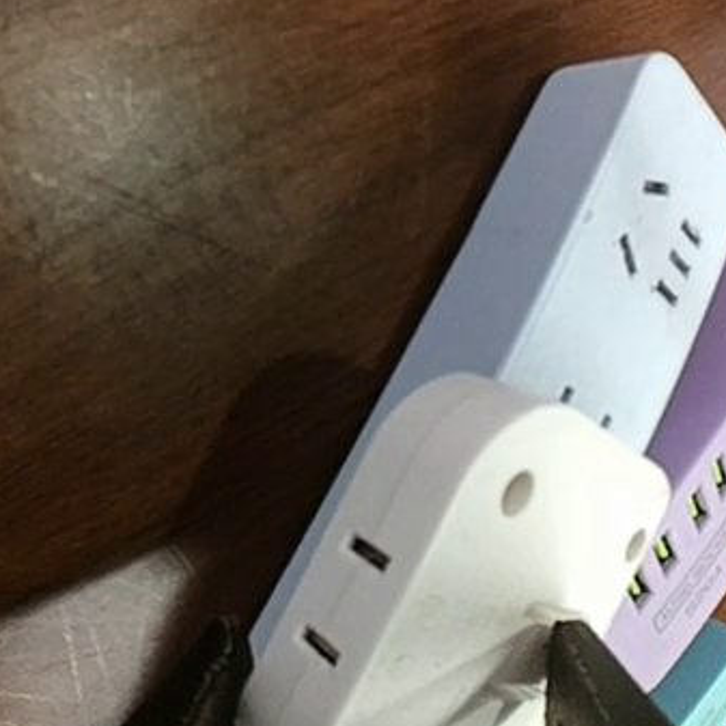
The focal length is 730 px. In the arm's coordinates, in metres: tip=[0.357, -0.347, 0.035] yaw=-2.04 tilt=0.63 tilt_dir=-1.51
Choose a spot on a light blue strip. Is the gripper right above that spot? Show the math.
Light blue strip: at (610, 238)
Where the gripper would land: (398, 655)
Gap right in the image ≈ 0.044 m
Gap up in the image ≈ 0.056 m
Image right, in the arm's axes = (cos(yaw), sin(yaw)) = (cos(-2.04), sin(-2.04)) = (-0.452, -0.892)
Image up, in the arm's axes = (-sin(yaw), cos(yaw)) = (0.892, -0.452)
Move = gap right × image right + gap up × image up = 0.044 × (-0.452, -0.892) + 0.056 × (0.892, -0.452) = (0.030, -0.065) m
New position = tip + move = (0.357, -0.347) + (0.030, -0.065) = (0.387, -0.412) m
Length of the move = √(0.030² + (-0.065)²) = 0.072 m
Lined up (within 0.02 m)? 0.072 ≥ 0.02, so no
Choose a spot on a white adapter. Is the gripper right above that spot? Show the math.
White adapter: at (438, 539)
Where the gripper would land: (398, 655)
Gap right in the image ≈ -0.006 m (measured parallel to the ground, though from here the point appears right of the landing spot)
Gap up in the image ≈ 0.028 m
Image right, in the arm's axes = (cos(yaw), sin(yaw)) = (cos(-2.04), sin(-2.04)) = (-0.452, -0.892)
Image up, in the arm's axes = (-sin(yaw), cos(yaw)) = (0.892, -0.452)
Move = gap right × image right + gap up × image up = -0.006 × (-0.452, -0.892) + 0.028 × (0.892, -0.452) = (0.028, -0.007) m
New position = tip + move = (0.357, -0.347) + (0.028, -0.007) = (0.385, -0.354) m
Length of the move = √(0.028² + (-0.007)²) = 0.029 m
Lined up (within 0.02 m)? 0.029 ≥ 0.02, so no
